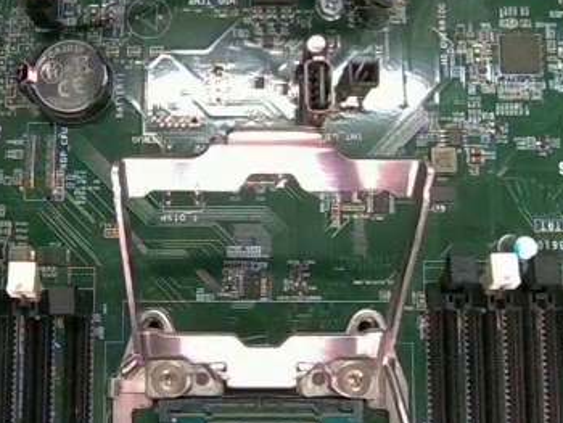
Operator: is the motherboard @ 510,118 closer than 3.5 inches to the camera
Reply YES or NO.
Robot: NO
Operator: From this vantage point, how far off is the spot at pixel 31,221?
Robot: 6.5 inches
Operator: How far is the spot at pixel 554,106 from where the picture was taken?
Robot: 7.1 inches
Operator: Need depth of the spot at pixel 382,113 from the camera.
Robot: 7.0 inches
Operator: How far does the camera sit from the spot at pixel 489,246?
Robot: 6.9 inches
